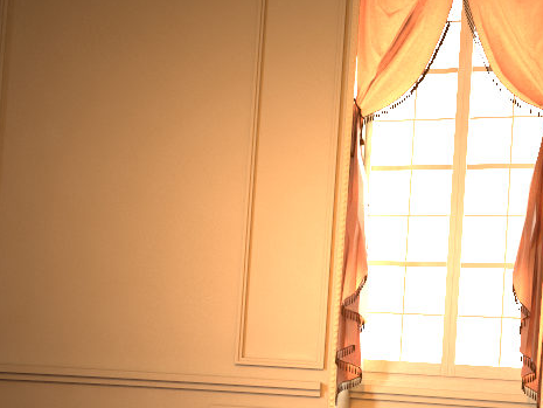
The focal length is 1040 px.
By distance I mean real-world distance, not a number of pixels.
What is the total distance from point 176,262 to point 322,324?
1.01 metres

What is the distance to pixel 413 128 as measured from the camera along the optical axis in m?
6.72

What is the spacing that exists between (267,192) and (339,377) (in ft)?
4.14

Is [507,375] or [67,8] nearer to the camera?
[507,375]

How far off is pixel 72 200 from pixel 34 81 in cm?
76

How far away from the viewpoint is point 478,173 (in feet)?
21.2

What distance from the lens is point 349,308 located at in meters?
6.36

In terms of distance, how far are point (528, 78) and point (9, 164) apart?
10.4 ft

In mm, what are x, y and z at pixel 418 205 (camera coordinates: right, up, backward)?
(940, -4, -6618)

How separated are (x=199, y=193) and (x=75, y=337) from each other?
46.5 inches

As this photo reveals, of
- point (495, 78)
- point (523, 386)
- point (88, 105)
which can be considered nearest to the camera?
point (523, 386)

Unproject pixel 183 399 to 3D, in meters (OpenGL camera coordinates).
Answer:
(-0.55, -1.23, -6.52)

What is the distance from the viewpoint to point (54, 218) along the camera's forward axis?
659cm

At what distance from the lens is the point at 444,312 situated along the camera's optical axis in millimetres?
6395

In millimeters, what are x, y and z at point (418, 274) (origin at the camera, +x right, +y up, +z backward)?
(933, -441, -6536)

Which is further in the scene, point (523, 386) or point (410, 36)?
point (410, 36)

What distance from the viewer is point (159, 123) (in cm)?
678

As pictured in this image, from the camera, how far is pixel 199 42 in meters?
6.87

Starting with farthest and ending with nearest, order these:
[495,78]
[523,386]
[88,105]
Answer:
[88,105] > [495,78] > [523,386]

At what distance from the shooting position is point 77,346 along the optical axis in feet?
21.4

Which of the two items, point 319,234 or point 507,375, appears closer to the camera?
point 507,375

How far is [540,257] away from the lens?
231 inches

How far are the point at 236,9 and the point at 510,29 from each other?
1769 mm
